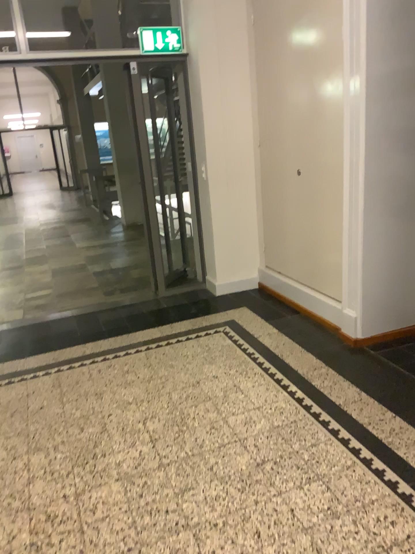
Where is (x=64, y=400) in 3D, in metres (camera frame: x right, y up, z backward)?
(-0.86, -0.79, -2.80)

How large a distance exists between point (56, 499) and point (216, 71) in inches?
131

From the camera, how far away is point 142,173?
163 inches

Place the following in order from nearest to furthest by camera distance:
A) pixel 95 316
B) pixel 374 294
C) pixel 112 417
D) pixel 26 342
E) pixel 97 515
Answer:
pixel 97 515 → pixel 112 417 → pixel 374 294 → pixel 26 342 → pixel 95 316

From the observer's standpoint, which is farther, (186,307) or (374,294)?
(186,307)

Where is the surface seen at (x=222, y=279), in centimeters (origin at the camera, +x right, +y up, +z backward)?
(15, -8, -441)

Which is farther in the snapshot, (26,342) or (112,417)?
(26,342)

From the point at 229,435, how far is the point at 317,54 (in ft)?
8.04

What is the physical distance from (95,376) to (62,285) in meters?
2.11

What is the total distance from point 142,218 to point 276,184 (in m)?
1.31

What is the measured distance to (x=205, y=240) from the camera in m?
4.31

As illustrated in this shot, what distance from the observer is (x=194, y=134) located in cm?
409

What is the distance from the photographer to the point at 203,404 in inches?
104

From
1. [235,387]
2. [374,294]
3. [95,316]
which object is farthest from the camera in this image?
[95,316]

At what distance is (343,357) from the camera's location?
3020mm

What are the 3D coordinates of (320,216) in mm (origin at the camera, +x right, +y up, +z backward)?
(827, 397, -3354)

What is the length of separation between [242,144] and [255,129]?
18 centimetres

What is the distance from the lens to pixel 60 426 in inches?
99.9

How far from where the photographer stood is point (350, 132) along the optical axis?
9.31 feet

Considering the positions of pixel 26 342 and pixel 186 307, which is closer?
pixel 26 342

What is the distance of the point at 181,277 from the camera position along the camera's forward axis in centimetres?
482

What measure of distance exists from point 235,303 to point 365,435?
2071 mm

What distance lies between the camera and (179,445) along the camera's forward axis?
230cm
